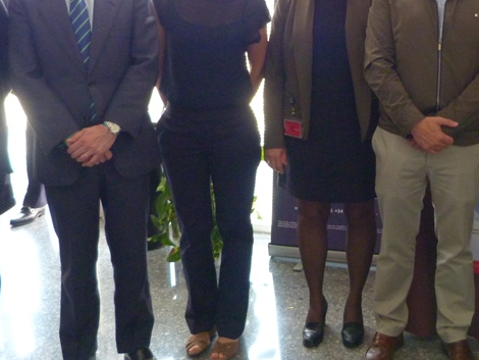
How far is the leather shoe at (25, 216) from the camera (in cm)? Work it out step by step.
Edges: (10, 220), (45, 210)
Real size across the view ≈ 23.0 cm
Size in pixels = √((45 − 10)² + (220 − 210)²) = 36 px
Focal length ≈ 750 px
Depth = focal length × real size / size in pixels = 750 × 23.0 / 36 = 479.2 cm
